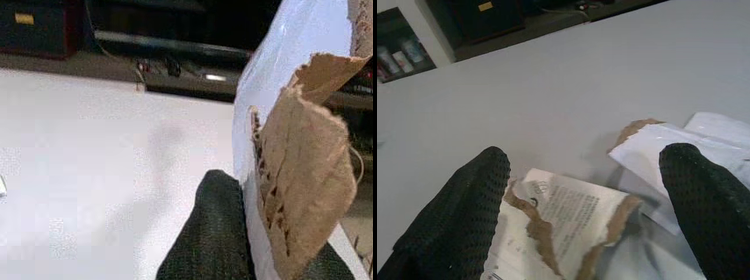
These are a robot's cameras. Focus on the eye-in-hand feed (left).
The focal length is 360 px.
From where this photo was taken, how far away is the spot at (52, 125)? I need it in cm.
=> Depth: 46.7 centimeters.
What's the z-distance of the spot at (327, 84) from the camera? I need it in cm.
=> It's roughly 6.7 centimeters from the lens.
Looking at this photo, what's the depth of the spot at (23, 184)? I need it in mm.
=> Maybe 340 millimeters.
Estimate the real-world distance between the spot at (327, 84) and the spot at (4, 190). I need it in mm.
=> Somewhere around 319 millimeters.
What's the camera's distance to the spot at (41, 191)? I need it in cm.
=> 33.2 centimeters.
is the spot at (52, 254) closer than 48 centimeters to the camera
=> yes
